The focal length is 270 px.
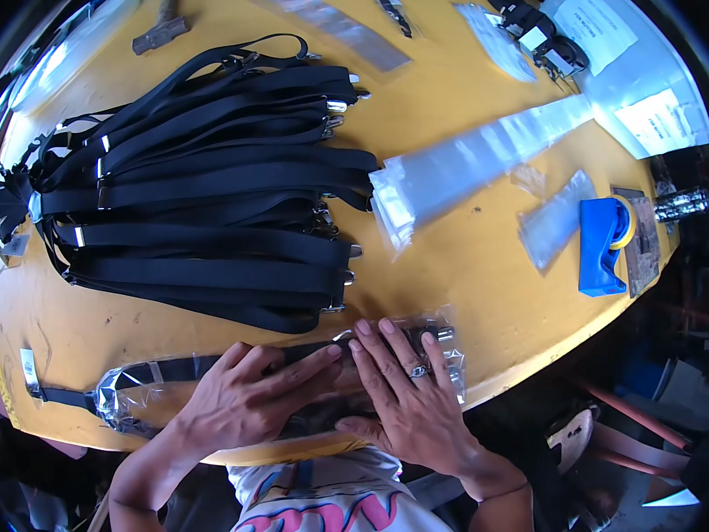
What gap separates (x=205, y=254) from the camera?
0.768ft

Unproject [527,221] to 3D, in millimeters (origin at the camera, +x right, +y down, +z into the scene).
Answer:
(239, -65, 320)

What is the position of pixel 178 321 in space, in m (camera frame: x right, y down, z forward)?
(-0.189, 0.057, 0.244)

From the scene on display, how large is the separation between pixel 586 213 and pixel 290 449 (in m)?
0.58

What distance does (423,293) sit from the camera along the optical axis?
0.29 metres

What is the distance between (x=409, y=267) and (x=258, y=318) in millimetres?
165

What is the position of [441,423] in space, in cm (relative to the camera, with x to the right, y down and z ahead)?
(8.8, 15.5, 22.9)

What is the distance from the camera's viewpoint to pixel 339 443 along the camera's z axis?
0.29 m

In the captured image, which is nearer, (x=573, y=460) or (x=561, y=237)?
(x=561, y=237)

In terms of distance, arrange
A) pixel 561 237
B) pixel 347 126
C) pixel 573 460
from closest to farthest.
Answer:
pixel 347 126 → pixel 561 237 → pixel 573 460

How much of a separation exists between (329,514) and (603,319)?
2.027ft

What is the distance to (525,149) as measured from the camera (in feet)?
1.10

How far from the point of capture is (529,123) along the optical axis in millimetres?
342

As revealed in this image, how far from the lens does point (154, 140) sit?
0.725ft

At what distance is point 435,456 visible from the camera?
0.22 meters

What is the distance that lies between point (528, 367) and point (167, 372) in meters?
0.50

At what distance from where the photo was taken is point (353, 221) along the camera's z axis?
0.28 meters

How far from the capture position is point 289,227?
0.26 metres

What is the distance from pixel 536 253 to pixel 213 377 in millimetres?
417

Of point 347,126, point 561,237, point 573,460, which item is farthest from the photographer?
point 573,460

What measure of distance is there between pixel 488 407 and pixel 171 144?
1.39 metres
